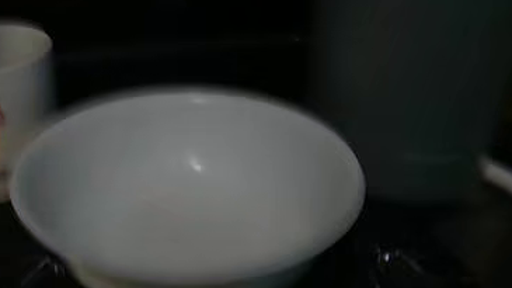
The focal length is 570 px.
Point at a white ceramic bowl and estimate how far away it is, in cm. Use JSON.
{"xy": [185, 203], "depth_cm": 30.7}
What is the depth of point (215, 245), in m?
0.28
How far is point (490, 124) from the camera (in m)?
0.31
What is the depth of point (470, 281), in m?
0.09
